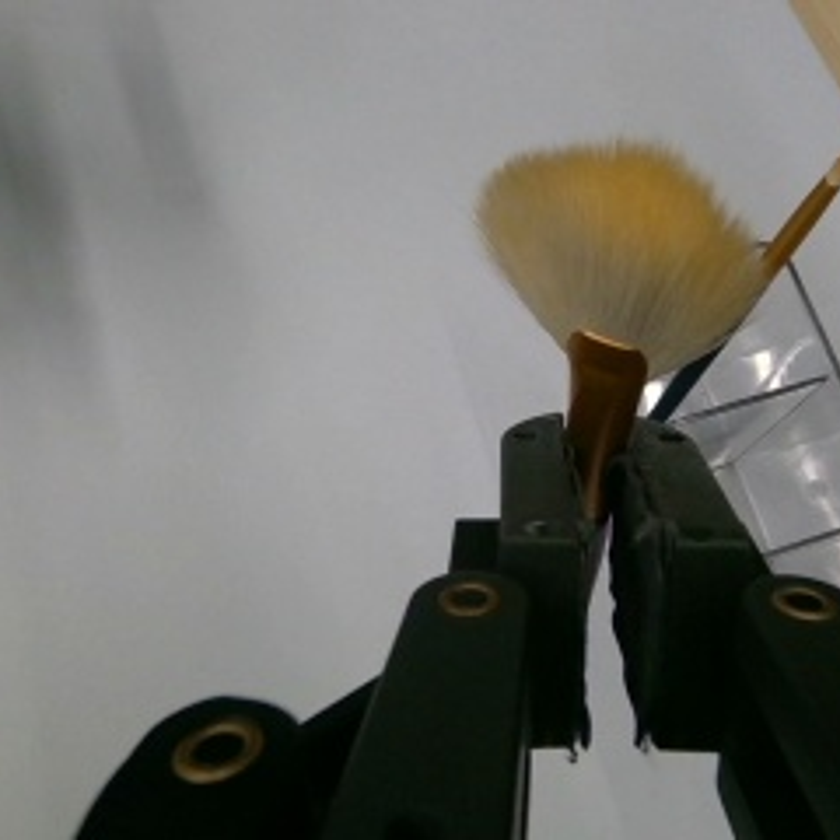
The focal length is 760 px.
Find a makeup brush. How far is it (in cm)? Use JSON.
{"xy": [621, 250], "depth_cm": 9.6}
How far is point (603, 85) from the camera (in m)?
0.361
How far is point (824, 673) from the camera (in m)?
0.060
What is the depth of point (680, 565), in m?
0.075
